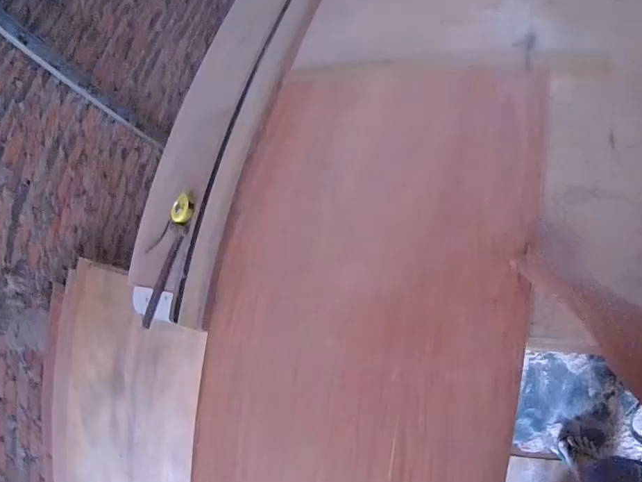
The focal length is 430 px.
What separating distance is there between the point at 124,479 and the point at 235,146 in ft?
5.028

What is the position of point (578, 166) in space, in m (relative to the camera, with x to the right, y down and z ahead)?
(0.435, -0.135, 0.631)

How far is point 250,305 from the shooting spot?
0.871 m

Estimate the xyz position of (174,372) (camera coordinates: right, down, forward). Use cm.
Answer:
(-68.5, 56.4, 179.0)

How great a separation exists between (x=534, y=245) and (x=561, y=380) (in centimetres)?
83.3

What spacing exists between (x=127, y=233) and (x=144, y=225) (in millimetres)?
1025

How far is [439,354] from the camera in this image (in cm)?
64.7

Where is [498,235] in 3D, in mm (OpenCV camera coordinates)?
(290, -9, 662)

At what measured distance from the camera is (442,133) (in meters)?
0.785

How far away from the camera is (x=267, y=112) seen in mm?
1040

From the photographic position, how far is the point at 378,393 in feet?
2.215

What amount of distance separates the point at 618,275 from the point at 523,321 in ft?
0.571

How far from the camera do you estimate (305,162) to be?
927 millimetres

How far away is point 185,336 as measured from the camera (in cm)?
186.4

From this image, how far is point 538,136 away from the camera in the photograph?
2.242ft

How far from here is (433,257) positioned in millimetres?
712

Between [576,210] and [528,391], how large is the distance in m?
0.862
